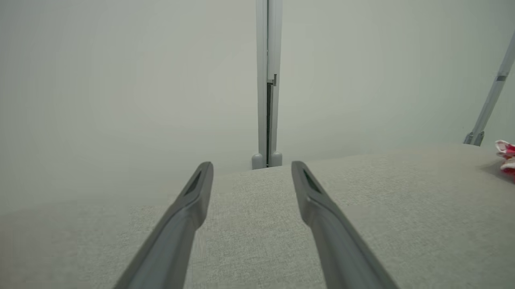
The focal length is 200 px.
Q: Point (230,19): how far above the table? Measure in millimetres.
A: 304 mm
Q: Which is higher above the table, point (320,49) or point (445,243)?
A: point (320,49)
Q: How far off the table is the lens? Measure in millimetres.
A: 174 mm
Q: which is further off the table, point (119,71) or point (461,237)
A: point (119,71)
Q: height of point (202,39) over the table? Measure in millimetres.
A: 259 mm
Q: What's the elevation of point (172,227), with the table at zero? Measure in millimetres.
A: 127 mm
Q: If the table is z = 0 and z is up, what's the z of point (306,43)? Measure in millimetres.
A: 245 mm
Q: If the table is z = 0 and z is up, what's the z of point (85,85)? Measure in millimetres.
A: 166 mm
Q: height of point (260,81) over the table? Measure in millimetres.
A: 146 mm
